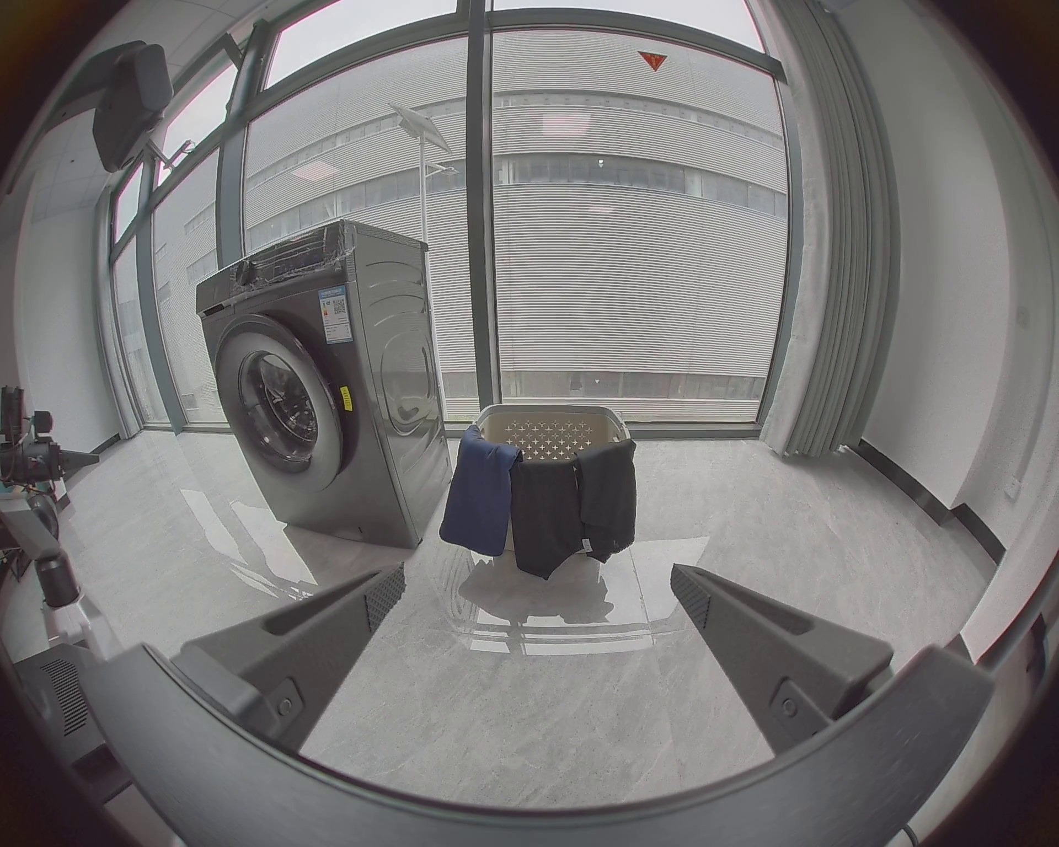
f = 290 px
Looking through the camera, the blue garment near (481, 491) is about 62.0 cm away.
Edge to edge, the black garment near (574, 501) spans 15.8 cm.
In this image, the depth of the black garment near (574, 501) is roughly 62.1 cm.
Depth-wise, of the beige laundry basket and the grey washing machine, the nearer is the grey washing machine.
